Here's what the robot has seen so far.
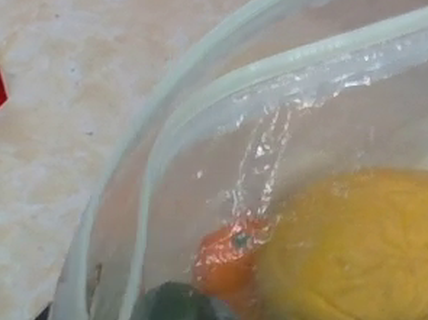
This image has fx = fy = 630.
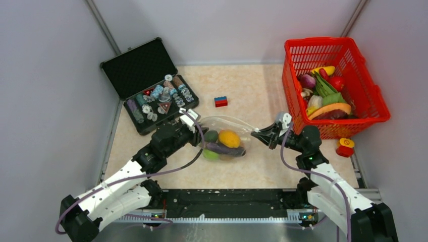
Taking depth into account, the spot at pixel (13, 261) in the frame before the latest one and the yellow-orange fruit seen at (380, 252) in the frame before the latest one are 9 inches apart.
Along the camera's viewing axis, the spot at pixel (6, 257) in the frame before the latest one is 14 inches out.
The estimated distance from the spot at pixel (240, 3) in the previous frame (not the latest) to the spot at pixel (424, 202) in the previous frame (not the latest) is 12 inches.
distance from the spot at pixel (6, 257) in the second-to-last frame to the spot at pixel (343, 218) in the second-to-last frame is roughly 9 inches
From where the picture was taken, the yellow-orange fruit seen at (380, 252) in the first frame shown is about 8 inches away.
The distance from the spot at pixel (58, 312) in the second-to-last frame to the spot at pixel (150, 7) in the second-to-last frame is 15 inches.
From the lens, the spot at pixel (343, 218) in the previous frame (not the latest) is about 8 inches away.
